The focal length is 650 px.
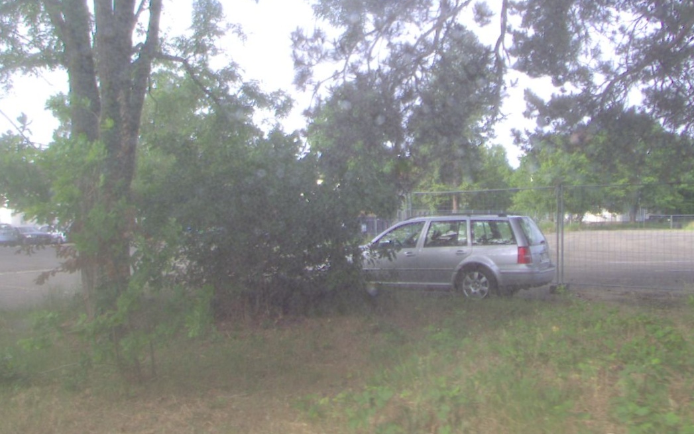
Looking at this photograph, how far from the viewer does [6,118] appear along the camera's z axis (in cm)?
465

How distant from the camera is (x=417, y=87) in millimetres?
7897

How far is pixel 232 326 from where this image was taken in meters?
8.08

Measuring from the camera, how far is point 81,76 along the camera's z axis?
745 centimetres

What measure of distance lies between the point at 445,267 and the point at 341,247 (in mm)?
2310

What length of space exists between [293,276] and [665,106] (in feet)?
22.5

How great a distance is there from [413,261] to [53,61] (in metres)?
6.85

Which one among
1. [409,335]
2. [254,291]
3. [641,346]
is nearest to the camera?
[641,346]

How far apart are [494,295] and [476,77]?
11.5 feet

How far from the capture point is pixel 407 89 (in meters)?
8.72

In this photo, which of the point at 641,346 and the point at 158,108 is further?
the point at 158,108

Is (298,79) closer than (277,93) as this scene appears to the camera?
Yes

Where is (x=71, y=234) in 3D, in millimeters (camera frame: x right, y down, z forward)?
(-2107, 129, 4986)

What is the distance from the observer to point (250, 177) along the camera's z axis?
7.53 metres

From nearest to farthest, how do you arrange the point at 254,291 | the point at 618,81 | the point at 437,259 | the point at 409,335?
the point at 409,335
the point at 254,291
the point at 437,259
the point at 618,81

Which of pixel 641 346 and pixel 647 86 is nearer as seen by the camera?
pixel 641 346

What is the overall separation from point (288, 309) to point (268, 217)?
1.48 meters

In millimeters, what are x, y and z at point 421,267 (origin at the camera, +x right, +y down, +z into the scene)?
(1273, 827, 11063)

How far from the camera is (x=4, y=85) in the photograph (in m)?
8.51

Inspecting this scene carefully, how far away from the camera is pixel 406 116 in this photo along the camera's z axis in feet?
26.9

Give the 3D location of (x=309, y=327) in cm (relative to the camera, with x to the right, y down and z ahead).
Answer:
(-46, 131, 804)

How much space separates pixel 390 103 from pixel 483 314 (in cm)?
315

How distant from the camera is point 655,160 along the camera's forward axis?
11.0 m
